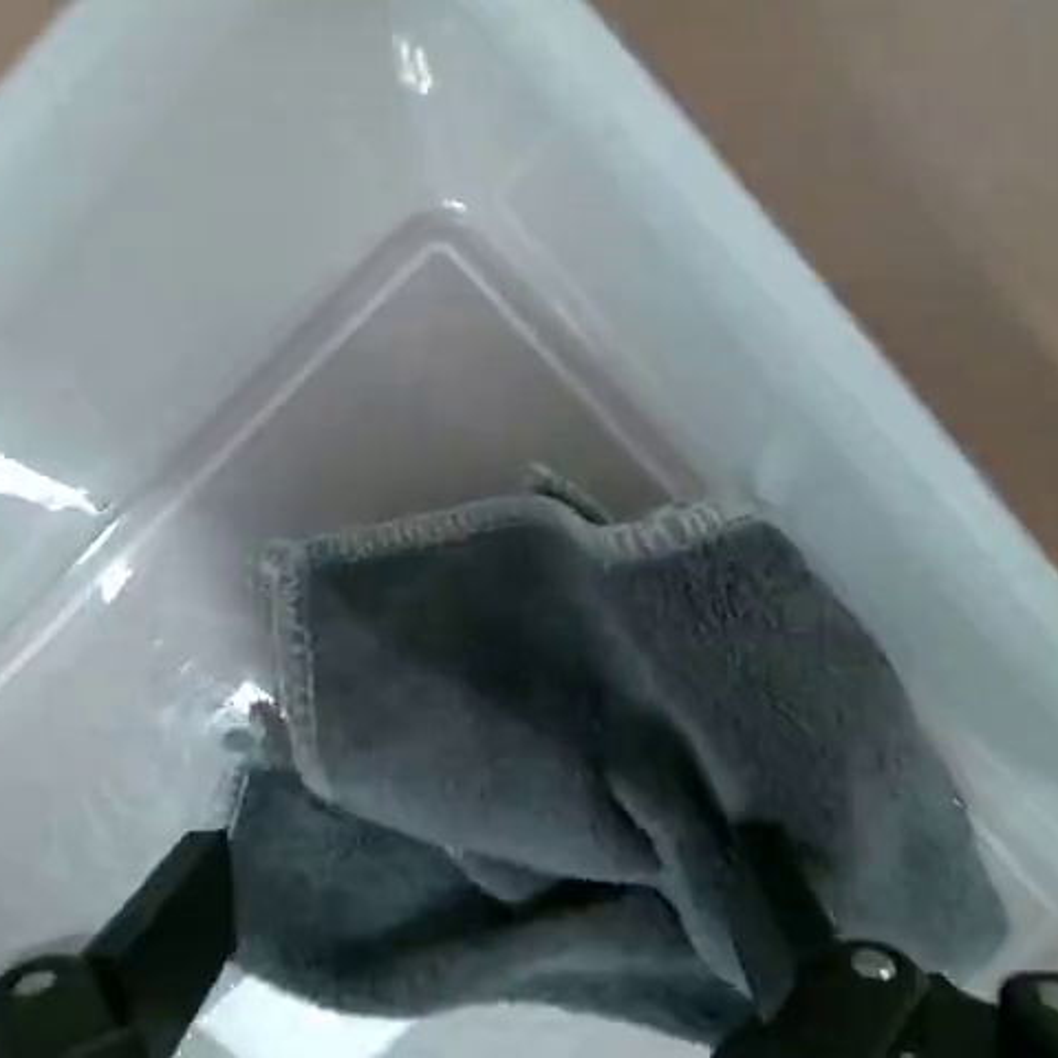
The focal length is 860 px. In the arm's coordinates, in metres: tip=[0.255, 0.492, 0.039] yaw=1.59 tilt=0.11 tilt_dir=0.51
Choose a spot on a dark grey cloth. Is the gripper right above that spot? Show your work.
Dark grey cloth: pixel (589, 761)
Spot straight below the gripper: (489, 831)
Error right in the image ≈ 0.018 m
Error up in the image ≈ 0.014 m
Image right, in the arm's axes = (cos(yaw), sin(yaw)) = (cos(1.59), sin(1.59)) = (-0.019, 1.000)
Image up, in the arm's axes = (-sin(yaw), cos(yaw)) = (-1.000, -0.019)
Move = error right * image right + error up * image up = 0.018 * (-0.019, 1.000) + 0.014 * (-1.000, -0.019) = (-0.014, 0.018) m
Goal = tip + move = (0.255, 0.492) + (-0.014, 0.018) = (0.241, 0.510) m
Length of the move = sqrt((-0.014)^2 + 0.018^2) = 0.023 m
Lined up (within 0.02 m)? 0.023 >= 0.02, so no
